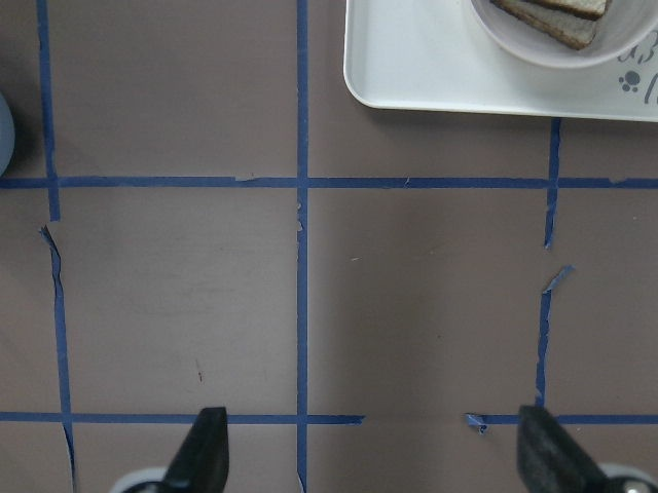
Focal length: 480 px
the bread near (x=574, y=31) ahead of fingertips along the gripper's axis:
11.6 inches.
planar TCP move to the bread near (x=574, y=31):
Right 8.0 inches, up 8.7 inches.
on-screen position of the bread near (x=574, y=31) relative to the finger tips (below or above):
Above.
